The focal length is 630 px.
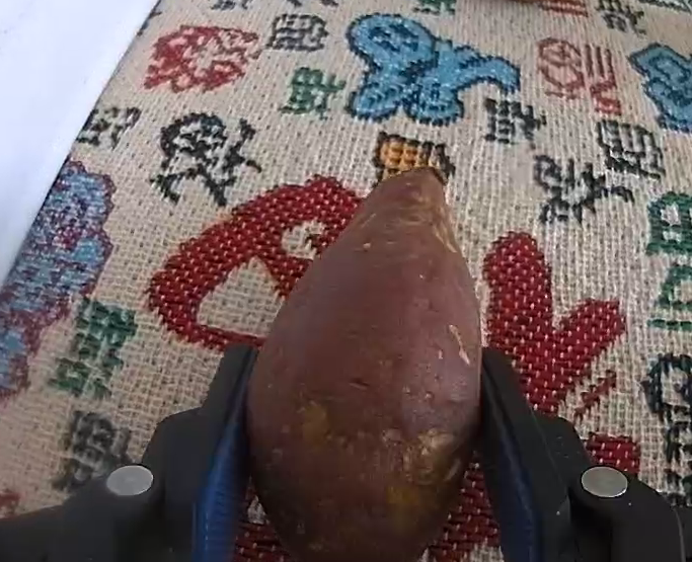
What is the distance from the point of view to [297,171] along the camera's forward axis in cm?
17.5

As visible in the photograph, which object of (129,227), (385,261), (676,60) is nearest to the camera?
(385,261)

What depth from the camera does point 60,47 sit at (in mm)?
164

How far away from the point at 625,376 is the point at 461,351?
5.9 centimetres

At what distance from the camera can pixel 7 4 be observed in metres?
0.13

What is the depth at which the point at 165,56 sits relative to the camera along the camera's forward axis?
0.678 feet

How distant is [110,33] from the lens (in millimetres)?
194

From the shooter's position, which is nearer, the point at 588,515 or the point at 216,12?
the point at 588,515

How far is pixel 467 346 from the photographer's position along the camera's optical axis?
0.11 meters

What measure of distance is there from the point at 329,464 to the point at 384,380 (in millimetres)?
15

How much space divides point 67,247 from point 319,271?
0.09m

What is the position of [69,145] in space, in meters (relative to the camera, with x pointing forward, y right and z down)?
(0.181, -0.088, -0.041)

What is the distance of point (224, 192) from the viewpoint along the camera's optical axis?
0.563ft

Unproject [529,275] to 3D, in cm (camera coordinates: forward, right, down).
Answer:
(15.5, 4.7, -0.1)

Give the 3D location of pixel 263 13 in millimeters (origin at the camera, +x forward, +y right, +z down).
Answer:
(219, -32, -100)

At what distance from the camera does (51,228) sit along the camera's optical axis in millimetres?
166

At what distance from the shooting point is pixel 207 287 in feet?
0.51

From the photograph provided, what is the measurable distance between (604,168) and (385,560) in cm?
13.2

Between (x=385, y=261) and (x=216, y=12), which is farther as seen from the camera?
(x=216, y=12)

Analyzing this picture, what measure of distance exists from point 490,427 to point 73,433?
0.09 m

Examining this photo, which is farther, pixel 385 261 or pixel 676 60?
pixel 676 60

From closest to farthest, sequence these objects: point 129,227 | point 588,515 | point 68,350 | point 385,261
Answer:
point 588,515
point 385,261
point 68,350
point 129,227

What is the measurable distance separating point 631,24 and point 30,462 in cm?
25.1
